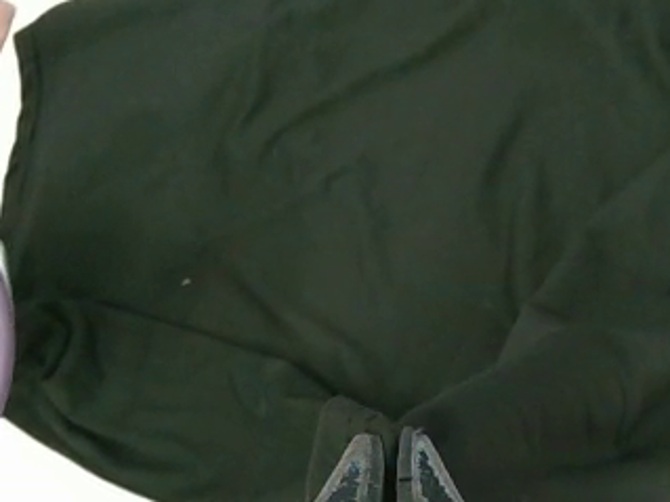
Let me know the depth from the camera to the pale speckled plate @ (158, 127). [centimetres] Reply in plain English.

I can't spot any pale speckled plate.

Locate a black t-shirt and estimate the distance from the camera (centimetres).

(479, 145), 48.8 centimetres

